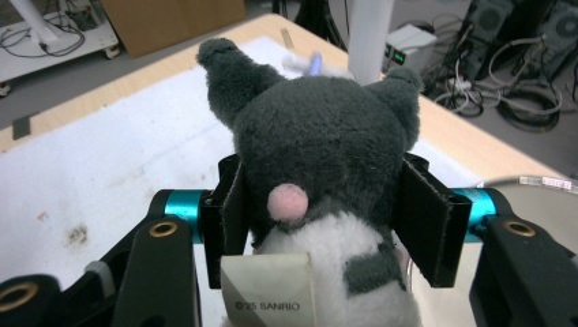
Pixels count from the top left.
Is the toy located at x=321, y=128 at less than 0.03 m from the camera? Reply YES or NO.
NO.
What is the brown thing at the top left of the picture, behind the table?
A cardboard box
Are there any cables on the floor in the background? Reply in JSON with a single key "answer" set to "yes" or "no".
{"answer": "yes"}
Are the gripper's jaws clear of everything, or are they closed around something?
Closed around something
